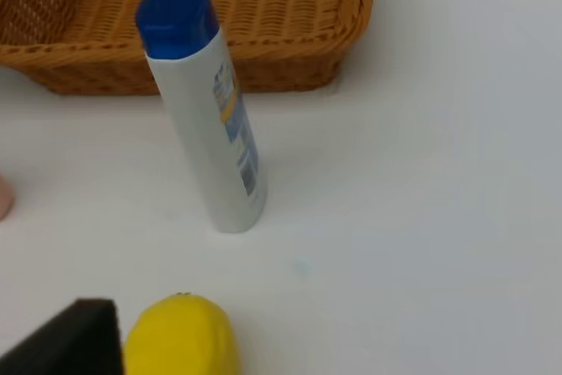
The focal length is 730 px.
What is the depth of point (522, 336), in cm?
40.4
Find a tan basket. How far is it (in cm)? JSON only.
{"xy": [303, 54], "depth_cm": 49.6}
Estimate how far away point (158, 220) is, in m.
0.488
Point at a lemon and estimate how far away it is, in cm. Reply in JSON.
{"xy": [179, 363], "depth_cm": 35.7}
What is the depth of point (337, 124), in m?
0.530
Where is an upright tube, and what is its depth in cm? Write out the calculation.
Position in the image: (206, 121)
Endpoints: (170, 116), (240, 95)
Apparent span = sqrt((240 - 170)^2 + (116 - 95)^2) = 73 px
True span ≈ 4.1 cm
Depth = focal length * true span / apparent span = 730 * 4.1 / 73 = 41.0 cm
